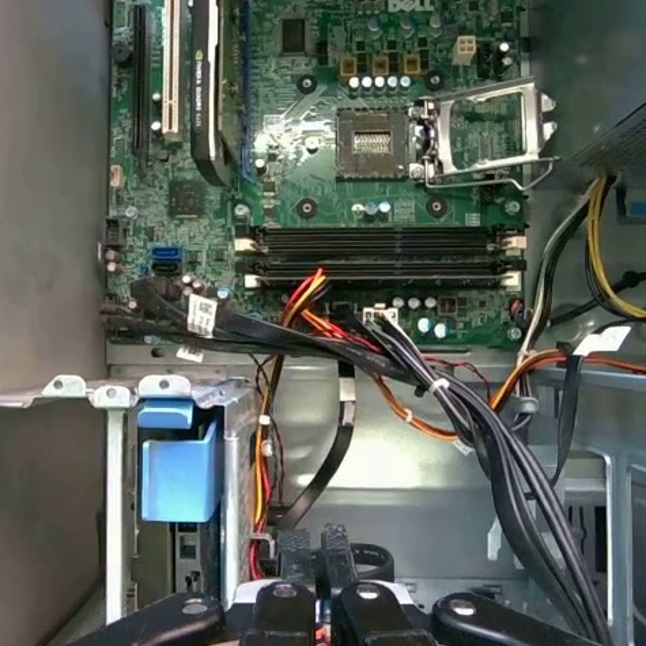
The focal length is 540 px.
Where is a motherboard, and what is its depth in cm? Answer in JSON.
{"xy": [275, 146], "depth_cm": 31.8}
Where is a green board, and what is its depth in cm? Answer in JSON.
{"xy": [293, 41], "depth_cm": 31.9}
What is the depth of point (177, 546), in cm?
18.0
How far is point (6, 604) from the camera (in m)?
0.21
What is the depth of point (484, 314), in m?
0.31
